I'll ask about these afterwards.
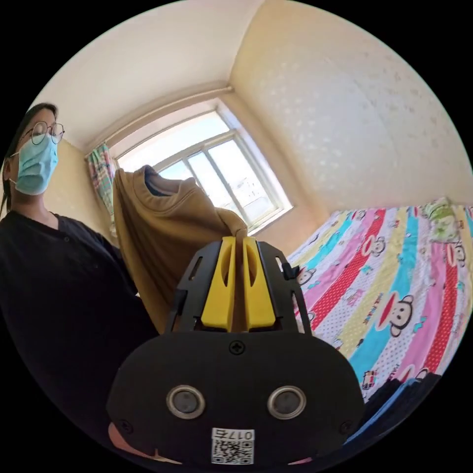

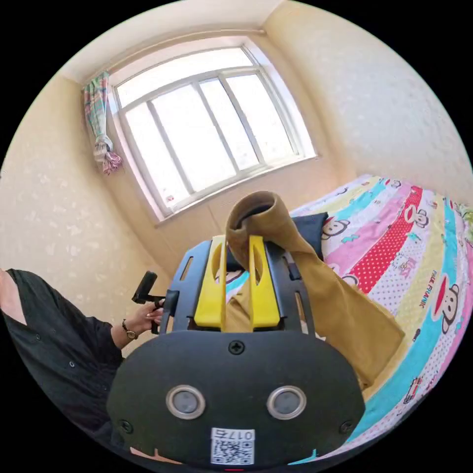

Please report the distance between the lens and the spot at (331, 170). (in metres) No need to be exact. 1.4 m.
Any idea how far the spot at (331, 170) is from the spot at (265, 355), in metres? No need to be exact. 2.0 m.
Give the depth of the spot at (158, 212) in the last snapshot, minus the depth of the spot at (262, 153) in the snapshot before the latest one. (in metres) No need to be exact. -0.5 m.
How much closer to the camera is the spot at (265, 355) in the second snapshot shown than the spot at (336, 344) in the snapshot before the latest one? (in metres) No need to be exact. 0.4 m.
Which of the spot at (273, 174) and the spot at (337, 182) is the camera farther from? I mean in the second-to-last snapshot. The spot at (273, 174).
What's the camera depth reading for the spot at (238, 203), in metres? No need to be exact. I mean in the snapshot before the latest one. 1.9 m.
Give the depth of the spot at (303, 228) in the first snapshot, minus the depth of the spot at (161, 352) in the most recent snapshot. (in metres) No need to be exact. 1.9 m.
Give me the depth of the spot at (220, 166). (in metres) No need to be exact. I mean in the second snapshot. 1.4 m.
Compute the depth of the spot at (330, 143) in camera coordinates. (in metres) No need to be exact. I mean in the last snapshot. 1.2 m.
